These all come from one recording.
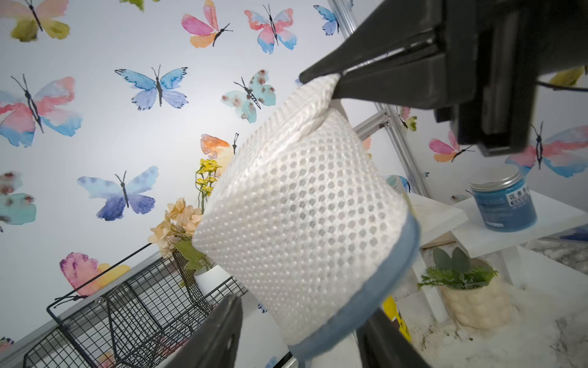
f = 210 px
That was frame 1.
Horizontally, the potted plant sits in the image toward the right.
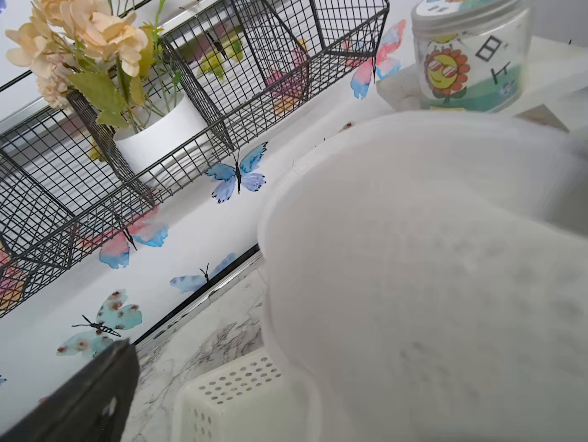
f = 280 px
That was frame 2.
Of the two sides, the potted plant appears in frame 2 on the left.
